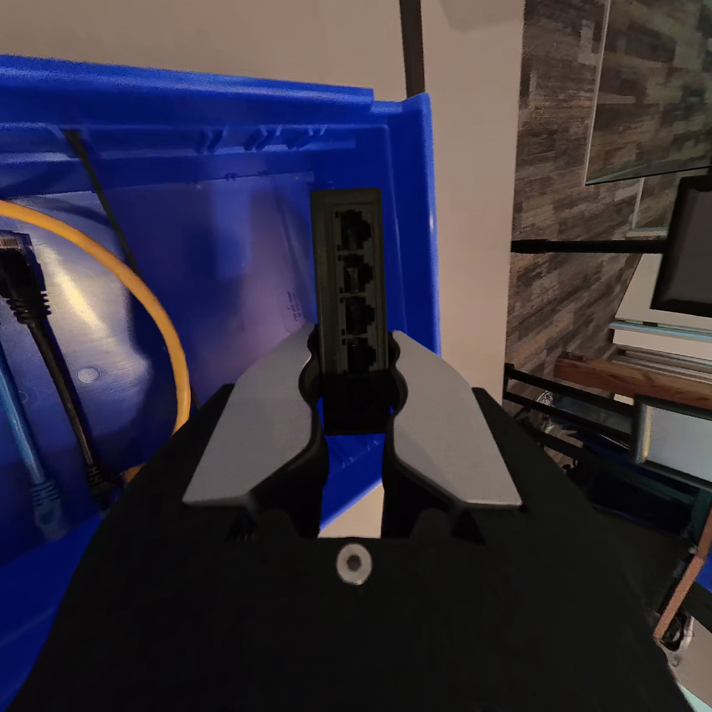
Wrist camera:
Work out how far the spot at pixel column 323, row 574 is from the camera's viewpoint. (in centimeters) Its depth is about 4.7 centimeters.
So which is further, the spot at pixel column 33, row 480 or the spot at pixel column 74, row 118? The spot at pixel column 33, row 480 is deeper.
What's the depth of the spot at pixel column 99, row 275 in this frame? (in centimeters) Approximately 16.5 centimeters.
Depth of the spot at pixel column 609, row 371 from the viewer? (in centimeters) Roughly 226.8 centimeters from the viewpoint.
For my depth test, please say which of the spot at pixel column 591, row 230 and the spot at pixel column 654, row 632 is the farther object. The farther one is the spot at pixel column 591, row 230.
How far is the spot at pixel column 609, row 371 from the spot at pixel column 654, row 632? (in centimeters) ~154.9 centimeters
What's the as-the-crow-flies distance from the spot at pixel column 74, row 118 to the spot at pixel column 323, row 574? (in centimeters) 14.2 centimeters
